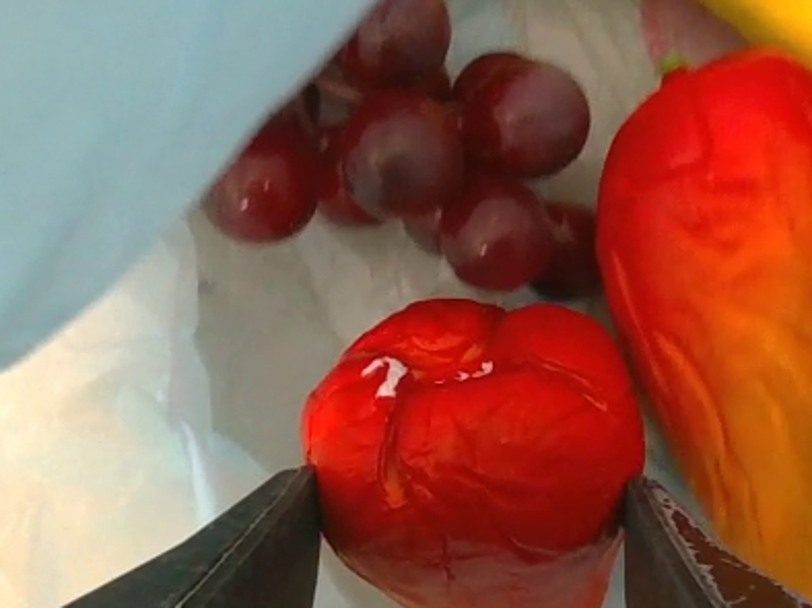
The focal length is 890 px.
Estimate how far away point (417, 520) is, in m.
0.131
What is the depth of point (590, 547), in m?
0.137
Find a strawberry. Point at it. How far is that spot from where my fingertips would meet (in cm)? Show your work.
Where the fingertips would meet: pixel (470, 495), depth ≈ 14.8 cm
Strawberry: pixel (477, 415), depth ≈ 12.9 cm
Ahead = object depth - fingertip depth = 12.9 - 14.8 = -1.9 cm
Right of the fingertips ≈ 0.2 cm
Down from the fingertips ≈ -1.5 cm
Distance = sqrt(ahead^2 + right^2 + down^2) = sqrt((-1.9)^2 + 0.2^2 + (-1.5)^2) = 2.4 cm
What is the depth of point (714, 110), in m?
0.142
